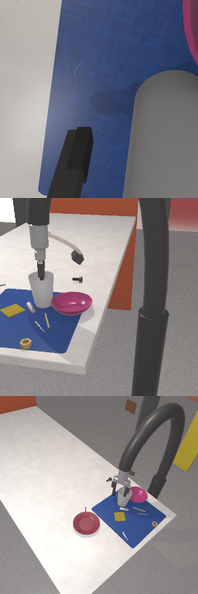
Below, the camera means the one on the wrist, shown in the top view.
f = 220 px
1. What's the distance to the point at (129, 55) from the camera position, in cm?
14.4 cm.
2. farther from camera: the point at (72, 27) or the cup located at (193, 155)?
That's the point at (72, 27).
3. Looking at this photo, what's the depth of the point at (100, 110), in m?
That's 0.177 m.
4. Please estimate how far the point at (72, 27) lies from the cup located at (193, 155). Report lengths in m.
It comes to 0.100 m.
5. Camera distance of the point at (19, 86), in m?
0.170 m from the camera.
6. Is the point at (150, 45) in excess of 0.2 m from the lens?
no
